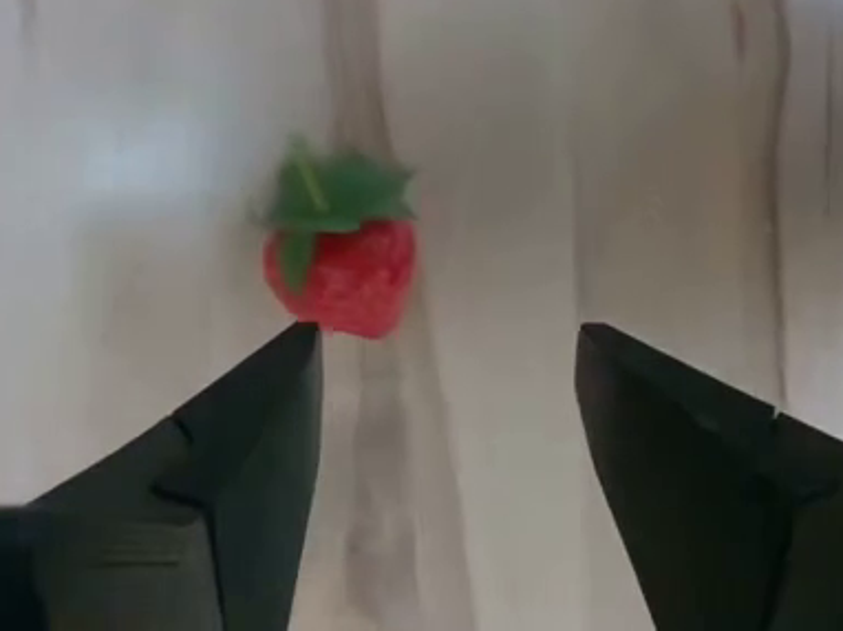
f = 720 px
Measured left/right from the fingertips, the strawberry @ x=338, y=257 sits 1 in left.
